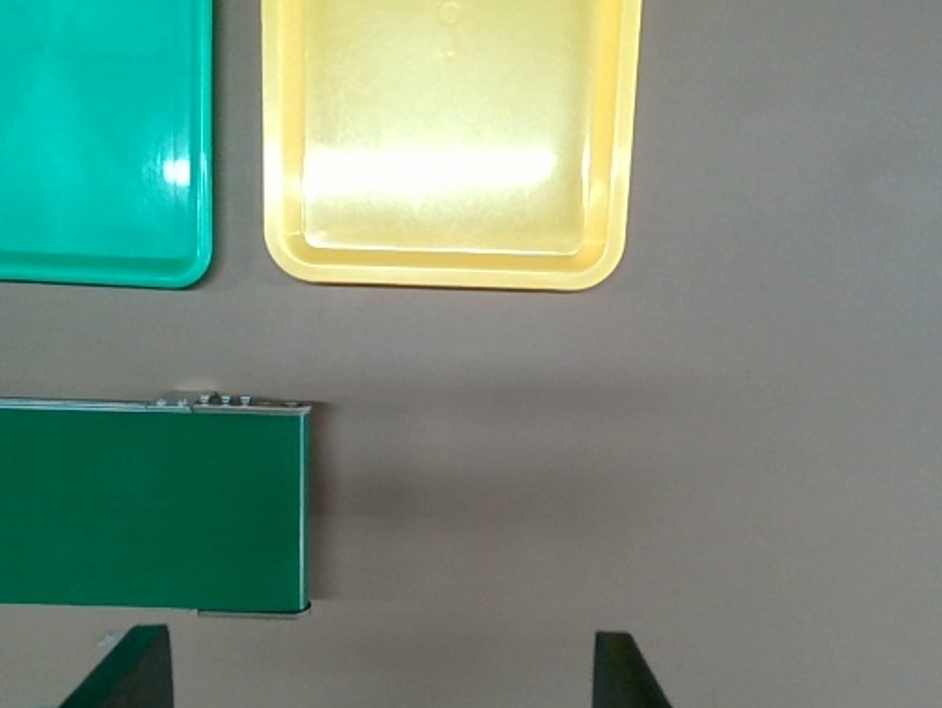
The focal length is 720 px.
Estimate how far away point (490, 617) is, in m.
0.606
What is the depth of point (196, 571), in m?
0.525
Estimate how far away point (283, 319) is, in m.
0.562
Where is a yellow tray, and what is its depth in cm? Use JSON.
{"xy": [451, 75], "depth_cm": 53.0}
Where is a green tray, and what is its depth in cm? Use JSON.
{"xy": [32, 71], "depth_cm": 52.7}
